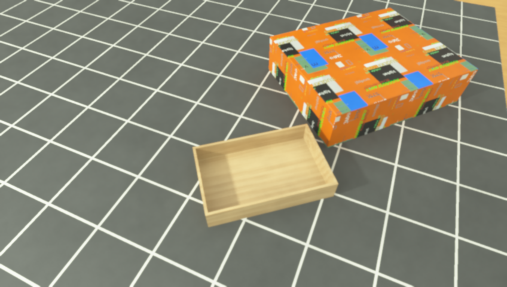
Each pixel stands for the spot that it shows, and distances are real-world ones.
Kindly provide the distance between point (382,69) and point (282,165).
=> approx. 15 centimeters
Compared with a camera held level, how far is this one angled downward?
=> approx. 50 degrees
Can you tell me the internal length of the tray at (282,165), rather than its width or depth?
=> approx. 12 centimeters
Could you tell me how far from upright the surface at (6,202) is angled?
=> approx. 90 degrees
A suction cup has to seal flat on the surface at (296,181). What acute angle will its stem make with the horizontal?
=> approx. 90 degrees
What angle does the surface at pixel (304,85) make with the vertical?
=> approx. 0 degrees
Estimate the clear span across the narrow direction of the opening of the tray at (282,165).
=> approx. 7 centimeters
